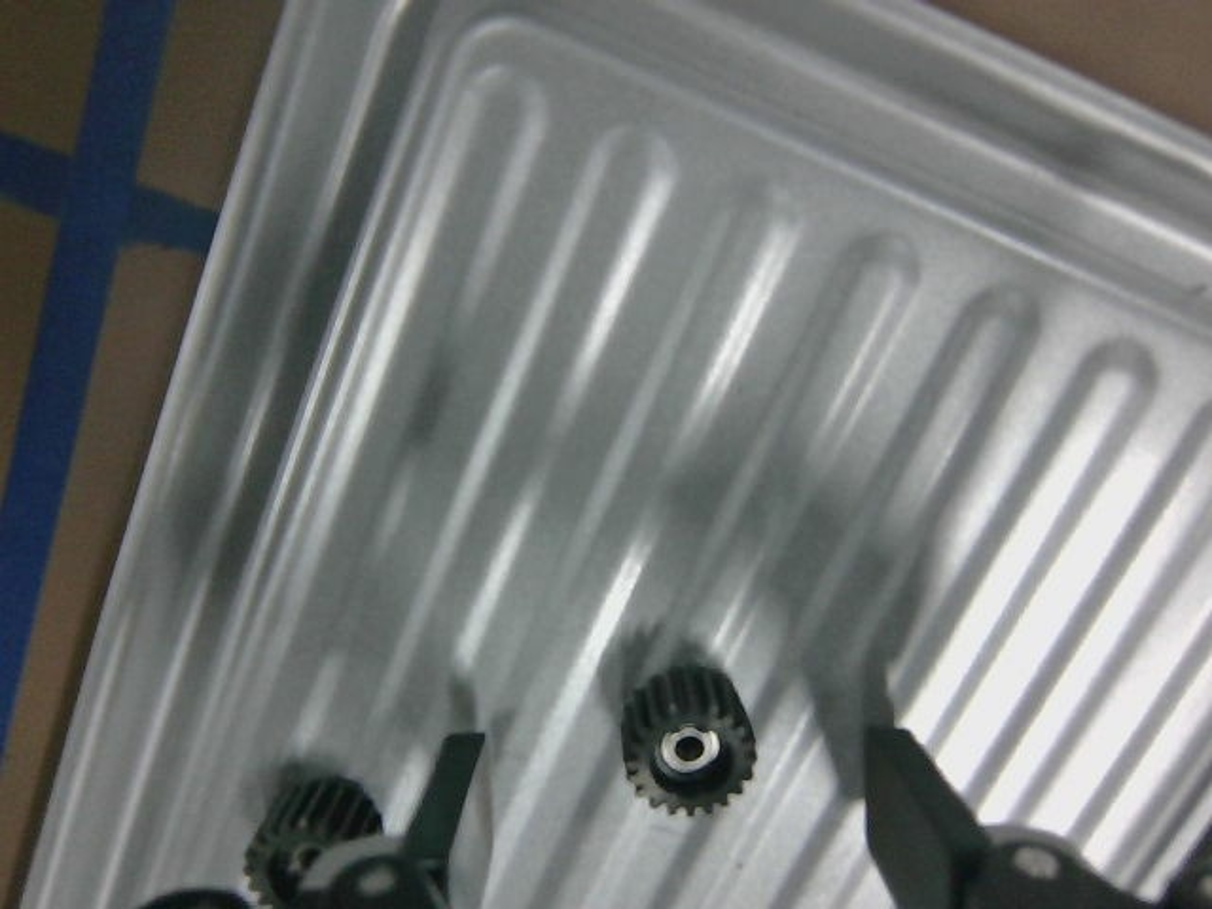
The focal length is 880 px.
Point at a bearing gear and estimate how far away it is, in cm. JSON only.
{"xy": [688, 733], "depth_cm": 14.5}
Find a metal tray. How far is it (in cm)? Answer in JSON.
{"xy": [764, 336], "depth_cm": 13.6}
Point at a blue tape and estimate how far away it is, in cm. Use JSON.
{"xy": [99, 188], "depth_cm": 13.6}
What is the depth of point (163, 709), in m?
0.156
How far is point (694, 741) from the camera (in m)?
0.147
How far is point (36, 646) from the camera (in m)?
0.156
